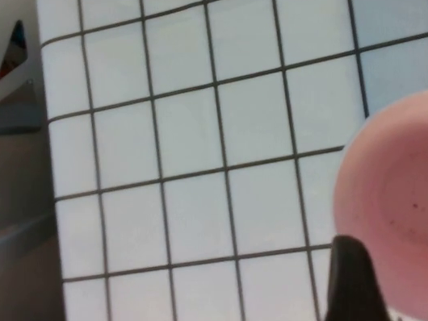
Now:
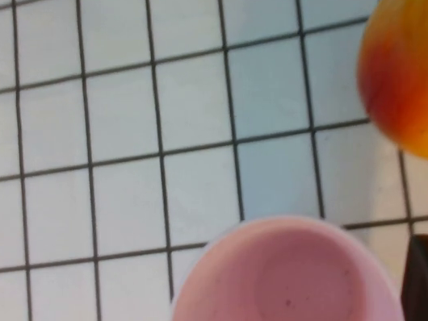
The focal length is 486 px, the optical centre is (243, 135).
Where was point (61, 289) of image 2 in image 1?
[194, 198]
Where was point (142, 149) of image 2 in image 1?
[264, 65]
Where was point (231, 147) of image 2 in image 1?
[353, 56]
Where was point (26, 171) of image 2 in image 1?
[155, 93]
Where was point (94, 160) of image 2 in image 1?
[218, 79]
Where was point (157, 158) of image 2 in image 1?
[280, 73]
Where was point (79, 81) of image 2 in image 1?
[201, 7]
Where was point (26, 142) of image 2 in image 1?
[154, 67]
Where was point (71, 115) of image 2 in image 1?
[195, 39]
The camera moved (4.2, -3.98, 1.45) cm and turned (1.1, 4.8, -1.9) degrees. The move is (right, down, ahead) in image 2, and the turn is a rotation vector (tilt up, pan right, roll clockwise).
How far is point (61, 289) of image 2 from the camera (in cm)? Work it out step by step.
Same point in image 1: (194, 198)
Lens distortion: small
Corrected for the turn = (194, 198) rotated by (-1.1, -4.8, 1.9) degrees = (150, 206)
Parallax in x = 150 - 61 = 89 px
Pixels from centre = 150 - 243 = -93 px
Depth = (focal length × move right - pixels from centre × move ahead) / parallax = (486 × 4.2 - (-93) × 1.45) / 89 = (2041.2 - (-134.85)) / 89 = 2176.05 / 89 = 24.5 cm
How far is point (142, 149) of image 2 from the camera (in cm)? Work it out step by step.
Same point in image 1: (264, 65)
Lens distortion: small
Corrected for the turn = (264, 65) rotated by (-1.1, -4.8, 1.9) degrees = (225, 75)
Parallax in x = 225 - 142 = 83 px
Pixels from centre = 225 - 243 = -18 px
Depth = (focal length × move right - pixels from centre × move ahead) / parallax = (486 × 4.2 - (-18) × 1.45) / 83 = (2041.2 - (-26.1)) / 83 = 2067.3 / 83 = 24.9 cm
